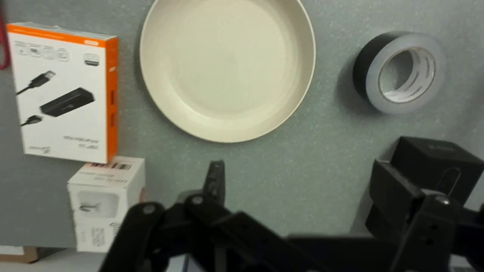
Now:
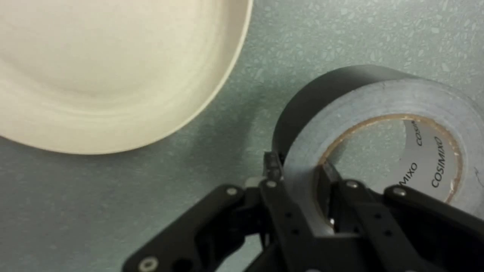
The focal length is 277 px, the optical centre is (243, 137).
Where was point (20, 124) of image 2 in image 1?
[210, 132]
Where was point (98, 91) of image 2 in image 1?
[239, 110]
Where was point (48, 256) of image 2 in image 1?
hidden
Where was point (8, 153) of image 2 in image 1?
[196, 150]
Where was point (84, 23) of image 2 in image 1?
[233, 80]
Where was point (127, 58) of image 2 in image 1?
[253, 91]
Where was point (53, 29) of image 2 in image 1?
[220, 85]
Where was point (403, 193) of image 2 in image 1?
on the gripper
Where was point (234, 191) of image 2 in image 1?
on the gripper
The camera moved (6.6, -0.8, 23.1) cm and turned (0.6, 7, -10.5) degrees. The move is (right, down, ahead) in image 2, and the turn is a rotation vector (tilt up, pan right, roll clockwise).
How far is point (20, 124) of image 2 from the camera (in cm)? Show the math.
Match in image 1: (210, 132)
Lens distortion: small
With the camera's turn undone = (210, 132) rotated by (-0.6, -7, 10.5) degrees = (176, 126)
Parallax in x = 176 − 20 = 156 px
Pixels from centre = 176 − 243 = -67 px
Depth = (focal length × move right − pixels from centre × move ahead) / parallax = (277 × 6.6 − (-67) × 23.1) / 156 = (1828.2 − (-1547.7)) / 156 = 3375.9 / 156 = 21.6 cm
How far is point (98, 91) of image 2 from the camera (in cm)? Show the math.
Match in image 1: (239, 110)
Lens distortion: small
With the camera's turn undone = (239, 110) rotated by (-0.6, -7, 10.5) degrees = (210, 109)
Parallax in x = 210 − 98 = 112 px
Pixels from centre = 210 − 243 = -33 px
Depth = (focal length × move right − pixels from centre × move ahead) / parallax = (277 × 6.6 − (-33) × 23.1) / 112 = (1828.2 − (-762.3)) / 112 = 2590.5 / 112 = 23.1 cm
